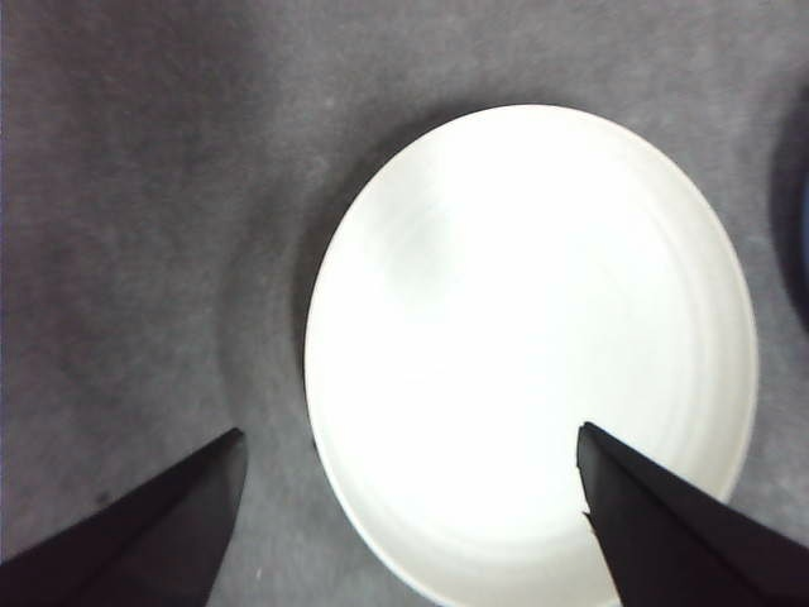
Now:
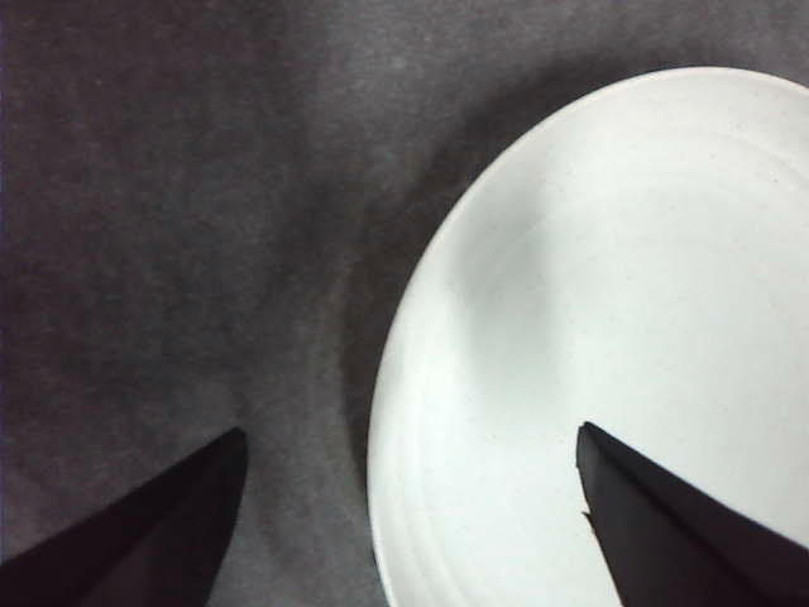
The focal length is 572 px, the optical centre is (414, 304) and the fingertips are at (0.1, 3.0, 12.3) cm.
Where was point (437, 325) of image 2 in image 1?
[356, 274]
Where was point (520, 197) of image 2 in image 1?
[412, 191]
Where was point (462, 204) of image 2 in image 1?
[367, 190]
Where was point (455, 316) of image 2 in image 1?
[370, 271]
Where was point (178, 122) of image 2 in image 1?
[179, 139]
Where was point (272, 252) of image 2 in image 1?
[242, 225]
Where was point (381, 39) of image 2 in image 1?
[317, 87]
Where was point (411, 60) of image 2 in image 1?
[338, 100]
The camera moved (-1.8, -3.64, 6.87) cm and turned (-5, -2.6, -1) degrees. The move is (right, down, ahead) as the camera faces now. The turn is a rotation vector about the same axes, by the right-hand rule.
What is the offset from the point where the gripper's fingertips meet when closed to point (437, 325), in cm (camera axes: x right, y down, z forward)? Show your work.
Same point in image 1: (356, 274)
Lens distortion: small
Without the rotation = (356, 274) rotated by (5, 2.6, 1) degrees = (383, 223)
Disparity in y = 223 − 325 = -102 px
Pixels from centre = 223 − 304 = -81 px
Depth = (focal length × move down − pixels from centre × move ahead) ÷ disparity = (572 × (-3.64) − (-81) × 6.87) ÷ (-102) = (-2082.08 − (-556.47)) ÷ (-102) = -1525.61 ÷ (-102) = 15.0 cm
Right of the camera = (x − centre x) × depth ÷ focal length = (437 − 414) × 15.0 ÷ 572 = 0.6 cm
Down from the camera = (y − centre y) × depth ÷ focal length = (325 − 304) × 15.0 ÷ 572 = 0.6 cm
From the fingertips = (right, down, depth) − fingertips = (0.6, 0.6, 15.0) − (0.1, 3.0, 12.3) = (0.5, -2.4, 2.7) cm
Between the fingers? no
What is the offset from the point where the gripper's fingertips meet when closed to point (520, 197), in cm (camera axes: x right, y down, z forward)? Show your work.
Same point in image 1: (412, 191)
Lens distortion: small
Without the rotation = (412, 191) rotated by (5, 2.6, 1) degrees = (441, 138)
Disparity in x = 441 − 520 = -79 px
Pixels from centre = 441 − 414 = 27 px
Depth = (focal length × move right − pixels from centre × move ahead) ÷ disparity = (572 × (-1.8) − 27 × 6.87) ÷ (-79) = (-1029.6 − 185.49) ÷ (-79) = -1215.09 ÷ (-79) = 15.4 cm
Right of the camera = (x − centre x) × depth ÷ focal length = (520 − 414) × 15.4 ÷ 572 = 2.9 cm
Down from the camera = (y − centre y) × depth ÷ focal length = (197 − 304) × 15.4 ÷ 572 = -2.9 cm
From the fingertips = (right, down, depth) − fingertips = (2.9, -2.9, 15.4) − (0.1, 3.0, 12.3) = (2.8, -5.9, 3.1) cm
Between the fingers? no
